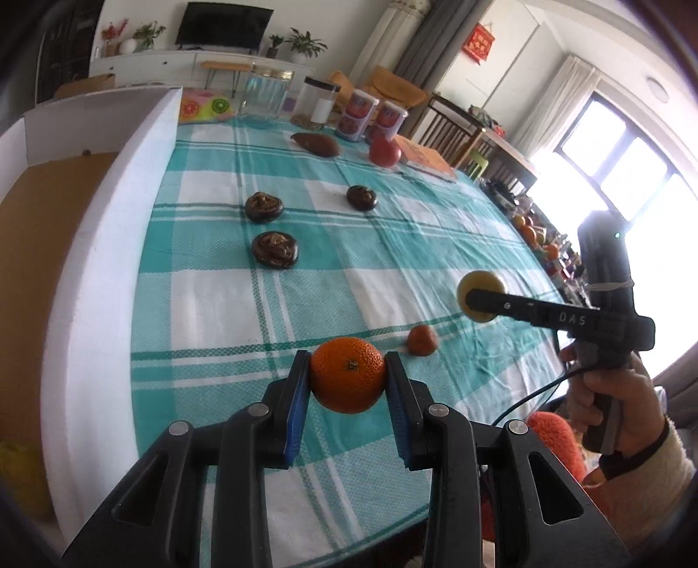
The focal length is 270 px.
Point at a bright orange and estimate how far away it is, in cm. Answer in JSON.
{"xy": [347, 369], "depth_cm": 9.7}
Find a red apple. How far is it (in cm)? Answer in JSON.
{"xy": [384, 152], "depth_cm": 50.2}
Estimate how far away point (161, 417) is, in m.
0.135
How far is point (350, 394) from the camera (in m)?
0.096
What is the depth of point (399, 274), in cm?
32.5
